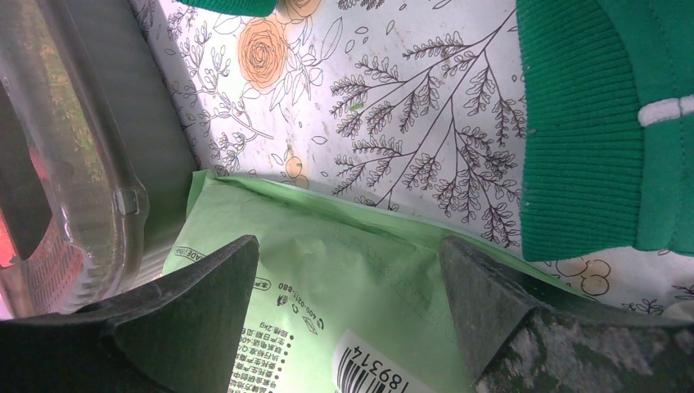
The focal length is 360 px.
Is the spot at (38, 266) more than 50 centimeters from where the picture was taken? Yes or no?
no
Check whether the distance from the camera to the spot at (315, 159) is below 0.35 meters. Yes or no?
yes
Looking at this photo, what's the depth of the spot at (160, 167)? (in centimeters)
21.0 centimeters
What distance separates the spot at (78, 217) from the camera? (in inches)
7.2 inches
